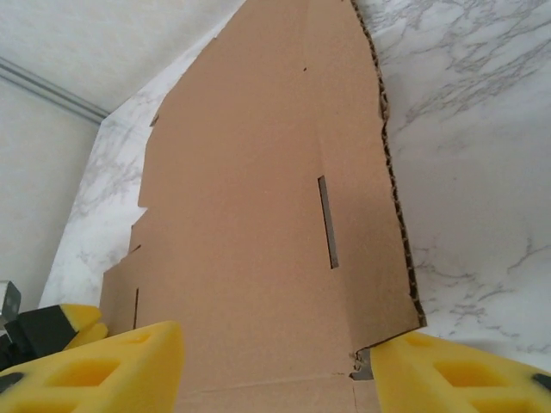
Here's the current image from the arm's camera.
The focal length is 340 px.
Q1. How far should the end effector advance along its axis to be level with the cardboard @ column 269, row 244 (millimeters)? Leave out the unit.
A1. 141

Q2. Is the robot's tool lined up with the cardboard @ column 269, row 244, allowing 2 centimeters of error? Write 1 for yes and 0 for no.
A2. 0

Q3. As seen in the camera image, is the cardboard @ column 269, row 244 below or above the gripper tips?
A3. above

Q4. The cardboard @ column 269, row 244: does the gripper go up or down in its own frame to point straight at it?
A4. down

